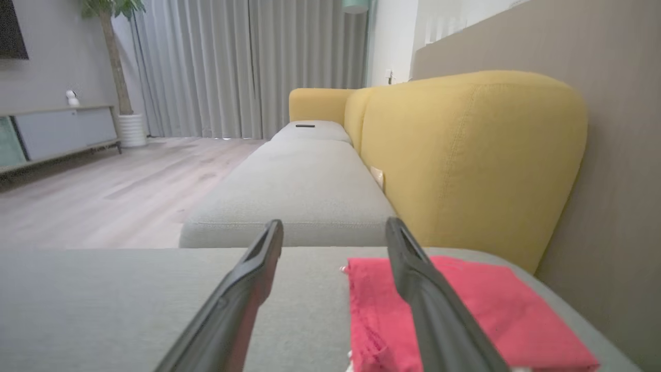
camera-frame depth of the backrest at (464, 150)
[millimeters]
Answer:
About 490 mm
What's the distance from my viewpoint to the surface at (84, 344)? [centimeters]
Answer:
About 24.2 cm
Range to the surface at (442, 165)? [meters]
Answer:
About 0.525 m
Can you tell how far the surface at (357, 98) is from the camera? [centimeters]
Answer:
About 184.4 cm
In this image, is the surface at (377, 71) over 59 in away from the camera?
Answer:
Yes
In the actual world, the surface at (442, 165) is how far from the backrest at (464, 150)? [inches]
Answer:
About 2.0 in
